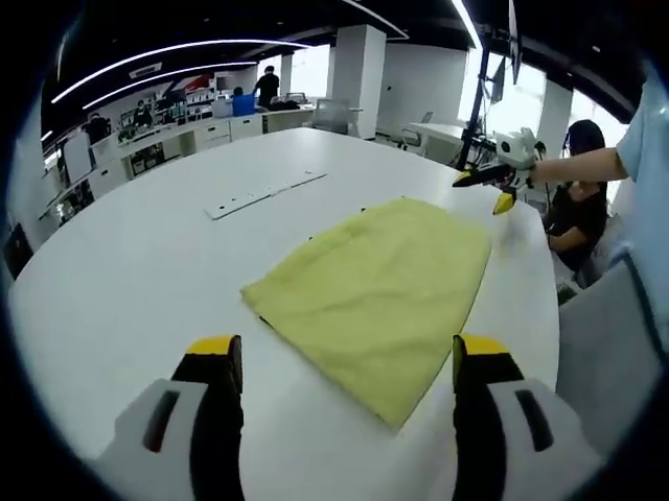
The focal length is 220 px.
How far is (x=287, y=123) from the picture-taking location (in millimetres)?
2521

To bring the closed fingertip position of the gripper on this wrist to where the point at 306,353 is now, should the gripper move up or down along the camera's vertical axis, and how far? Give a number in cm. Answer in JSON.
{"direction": "down", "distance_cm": 4.8}

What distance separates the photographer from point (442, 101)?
366.3 centimetres

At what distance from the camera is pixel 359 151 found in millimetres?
718

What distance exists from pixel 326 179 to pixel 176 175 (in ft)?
1.587

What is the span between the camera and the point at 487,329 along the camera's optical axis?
0.686 feet

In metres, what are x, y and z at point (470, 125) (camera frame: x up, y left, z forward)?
(0.538, -0.569, 0.770)

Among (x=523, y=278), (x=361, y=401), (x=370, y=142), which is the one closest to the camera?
(x=361, y=401)

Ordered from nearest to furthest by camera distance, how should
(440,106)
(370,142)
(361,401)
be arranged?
(361,401)
(370,142)
(440,106)

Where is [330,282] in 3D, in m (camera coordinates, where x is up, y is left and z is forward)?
(-0.043, 0.016, 0.251)

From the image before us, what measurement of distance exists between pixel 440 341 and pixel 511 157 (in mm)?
361

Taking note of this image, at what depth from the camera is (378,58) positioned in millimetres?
3257

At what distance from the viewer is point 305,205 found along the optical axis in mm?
395

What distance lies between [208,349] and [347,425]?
12.9 cm

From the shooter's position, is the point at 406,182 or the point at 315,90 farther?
the point at 315,90

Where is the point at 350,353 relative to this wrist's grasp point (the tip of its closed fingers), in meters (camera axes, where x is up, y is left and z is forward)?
(-0.049, -0.008, 0.061)

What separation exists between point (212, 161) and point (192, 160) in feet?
0.415

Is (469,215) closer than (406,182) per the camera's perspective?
Yes

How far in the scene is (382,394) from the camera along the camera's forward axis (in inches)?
6.12

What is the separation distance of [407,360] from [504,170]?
40.2 centimetres

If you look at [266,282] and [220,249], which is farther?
[220,249]

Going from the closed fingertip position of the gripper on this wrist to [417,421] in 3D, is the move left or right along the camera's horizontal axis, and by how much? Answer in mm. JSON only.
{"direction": "right", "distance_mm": 64}

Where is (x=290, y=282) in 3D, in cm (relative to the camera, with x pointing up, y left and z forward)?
(-4.3, 6.2, 24.4)

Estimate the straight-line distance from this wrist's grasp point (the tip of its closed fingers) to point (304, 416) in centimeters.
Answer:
9.5

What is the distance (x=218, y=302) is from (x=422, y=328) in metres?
0.225

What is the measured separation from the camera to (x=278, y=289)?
0.770 ft

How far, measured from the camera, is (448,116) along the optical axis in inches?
147.95
